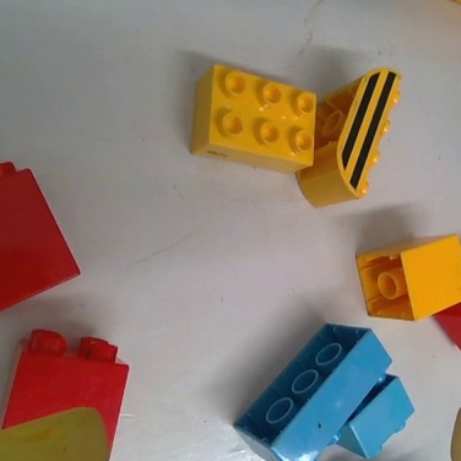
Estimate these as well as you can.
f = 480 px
Operator: The blue brick at pixel [313, 395] is on the left or the right of the end effector?
Robot: Right.
Operator: Is the blue brick at pixel [313, 395] still farther away than 11 centimeters along the line the tool tip is pointing? True or false?
Robot: False.
